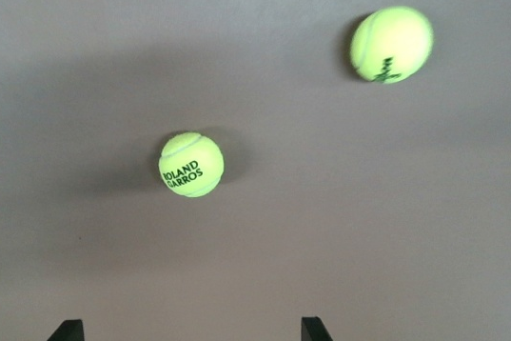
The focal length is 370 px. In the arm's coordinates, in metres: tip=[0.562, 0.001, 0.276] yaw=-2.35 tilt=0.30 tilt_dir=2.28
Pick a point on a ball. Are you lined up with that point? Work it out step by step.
Ball: at (391, 45)
Where the gripper would land: (209, 161)
Gap right in the picture ≈ 0.162 m
Gap up in the picture ≈ 0.106 m
Picture right, in the arm's axes = (cos(yaw), sin(yaw)) = (cos(-2.35), sin(-2.35)) = (-0.703, -0.711)
Picture up, in the arm's axes = (-sin(yaw), cos(yaw)) = (0.711, -0.703)
Move = gap right × picture right + gap up × picture up = 0.162 × (-0.703, -0.711) + 0.106 × (0.711, -0.703) = (-0.039, -0.190) m
New position = tip + move = (0.562, 0.001) + (-0.039, -0.190) = (0.523, -0.189) m
Length of the move = √((-0.039)² + (-0.190)²) = 0.194 m
Lined up (within 0.02 m)? 0.194 ≥ 0.02, so no
